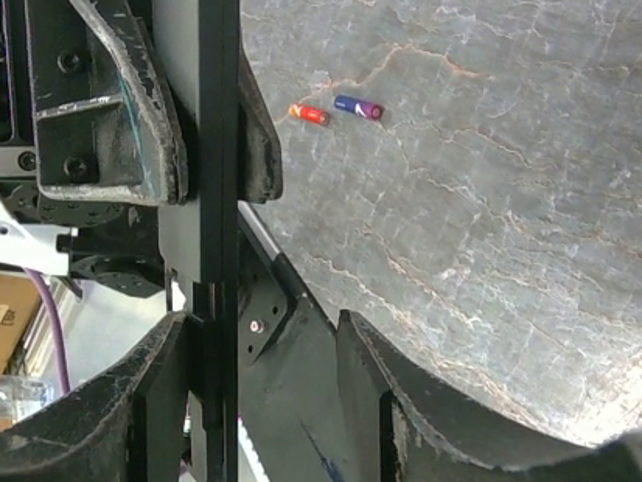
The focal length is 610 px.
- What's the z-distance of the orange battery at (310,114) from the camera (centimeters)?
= 47.3
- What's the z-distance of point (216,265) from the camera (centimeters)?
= 12.8
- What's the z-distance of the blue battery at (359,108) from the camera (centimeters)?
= 42.8
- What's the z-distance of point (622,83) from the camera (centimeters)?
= 30.3
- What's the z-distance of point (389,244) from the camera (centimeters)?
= 39.5
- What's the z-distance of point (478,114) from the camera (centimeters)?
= 36.2
